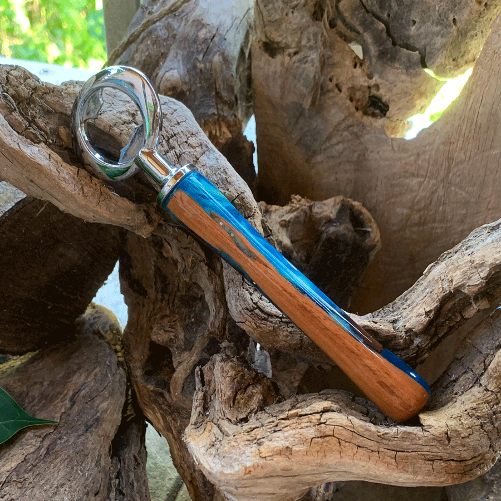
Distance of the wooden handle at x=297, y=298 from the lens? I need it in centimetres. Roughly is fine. 25 cm
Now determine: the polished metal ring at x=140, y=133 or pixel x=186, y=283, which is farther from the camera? pixel x=186, y=283
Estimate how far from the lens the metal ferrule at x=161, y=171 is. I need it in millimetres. 257 mm
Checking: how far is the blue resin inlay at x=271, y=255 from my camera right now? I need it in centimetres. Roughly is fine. 25 cm
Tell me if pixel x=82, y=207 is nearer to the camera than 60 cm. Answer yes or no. yes
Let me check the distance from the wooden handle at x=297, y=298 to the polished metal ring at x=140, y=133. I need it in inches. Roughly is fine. 3 in
